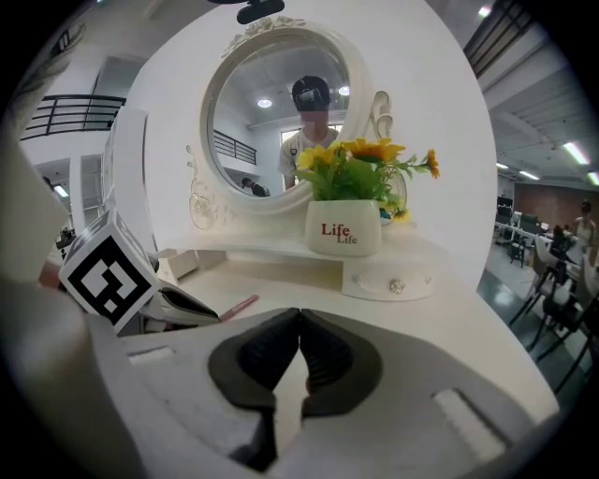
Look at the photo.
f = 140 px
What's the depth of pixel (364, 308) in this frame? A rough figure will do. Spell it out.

two hundred six millimetres

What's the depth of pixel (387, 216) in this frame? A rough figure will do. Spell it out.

two hundred twenty-three millimetres

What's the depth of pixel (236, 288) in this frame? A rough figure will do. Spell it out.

two hundred eighty-five millimetres

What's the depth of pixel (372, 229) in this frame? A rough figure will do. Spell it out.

one hundred seventy-nine millimetres

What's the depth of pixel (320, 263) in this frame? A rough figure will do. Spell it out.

three hundred fifty-one millimetres

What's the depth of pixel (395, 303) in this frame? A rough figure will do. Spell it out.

two hundred two millimetres

